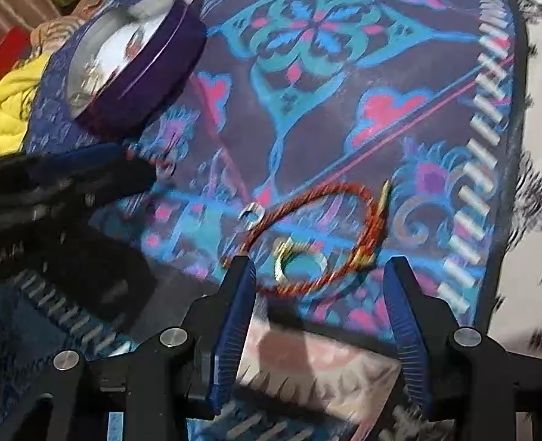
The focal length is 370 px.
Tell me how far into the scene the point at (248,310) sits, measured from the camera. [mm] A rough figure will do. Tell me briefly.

I'd estimate 110 mm.

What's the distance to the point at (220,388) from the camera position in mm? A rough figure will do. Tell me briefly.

76 mm or so.

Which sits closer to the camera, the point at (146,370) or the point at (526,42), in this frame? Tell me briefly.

The point at (146,370) is closest.

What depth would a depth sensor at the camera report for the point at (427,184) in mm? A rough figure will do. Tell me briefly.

The depth is 140 mm.

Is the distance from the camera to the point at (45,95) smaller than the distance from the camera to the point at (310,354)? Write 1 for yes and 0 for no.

0

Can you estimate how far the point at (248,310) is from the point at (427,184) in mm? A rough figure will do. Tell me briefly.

Just about 87 mm.

